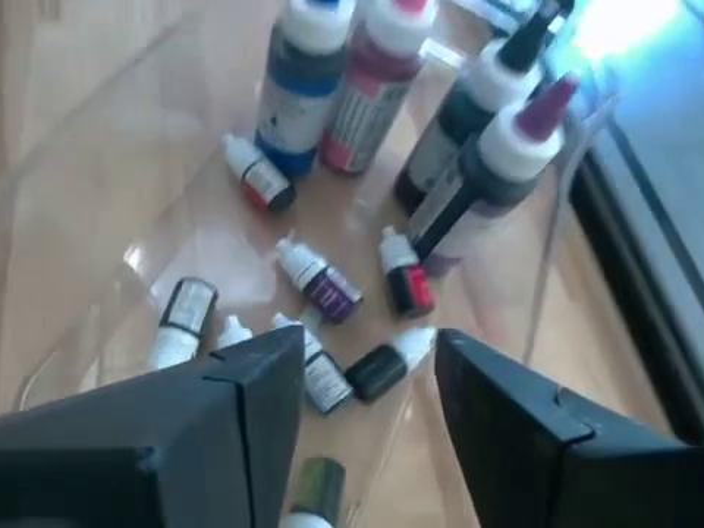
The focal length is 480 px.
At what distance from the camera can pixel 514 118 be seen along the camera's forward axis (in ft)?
0.59

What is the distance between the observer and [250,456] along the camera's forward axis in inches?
2.42

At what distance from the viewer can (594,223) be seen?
30.6cm

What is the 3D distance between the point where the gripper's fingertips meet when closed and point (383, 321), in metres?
0.13

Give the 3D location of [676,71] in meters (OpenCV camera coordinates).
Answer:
(1.383, -0.823, 2.078)

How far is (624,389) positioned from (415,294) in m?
0.13

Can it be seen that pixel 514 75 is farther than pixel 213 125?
No

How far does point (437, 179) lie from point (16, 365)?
204 mm

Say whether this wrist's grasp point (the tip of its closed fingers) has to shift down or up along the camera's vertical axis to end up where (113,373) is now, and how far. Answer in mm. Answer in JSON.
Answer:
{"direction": "down", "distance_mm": 27}

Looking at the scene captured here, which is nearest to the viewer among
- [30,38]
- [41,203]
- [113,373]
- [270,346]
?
[270,346]

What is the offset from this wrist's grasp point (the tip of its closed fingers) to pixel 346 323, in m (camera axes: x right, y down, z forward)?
(-0.009, 0.010, 0.124)

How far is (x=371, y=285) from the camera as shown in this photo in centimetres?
24.7

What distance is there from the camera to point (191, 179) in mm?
246

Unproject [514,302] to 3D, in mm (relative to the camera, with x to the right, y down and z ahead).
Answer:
(90, 22, 268)

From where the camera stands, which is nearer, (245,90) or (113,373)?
(113,373)

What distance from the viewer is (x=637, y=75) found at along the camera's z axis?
1.97 metres

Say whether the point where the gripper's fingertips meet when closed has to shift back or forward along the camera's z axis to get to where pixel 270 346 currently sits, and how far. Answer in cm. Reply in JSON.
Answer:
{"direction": "back", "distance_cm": 1.7}

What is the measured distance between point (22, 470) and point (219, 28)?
320mm

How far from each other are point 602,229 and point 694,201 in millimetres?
1750

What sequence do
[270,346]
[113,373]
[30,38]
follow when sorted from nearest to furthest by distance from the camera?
[270,346]
[113,373]
[30,38]

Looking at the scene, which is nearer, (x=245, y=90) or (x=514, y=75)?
(x=514, y=75)

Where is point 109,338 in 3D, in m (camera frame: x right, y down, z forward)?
(-0.104, 0.032, 0.199)

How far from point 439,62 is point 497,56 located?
0.16m

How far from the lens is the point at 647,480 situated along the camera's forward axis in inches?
1.82

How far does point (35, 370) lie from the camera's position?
0.18 meters

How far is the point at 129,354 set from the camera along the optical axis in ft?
0.65

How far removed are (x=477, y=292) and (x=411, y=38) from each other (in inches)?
5.30
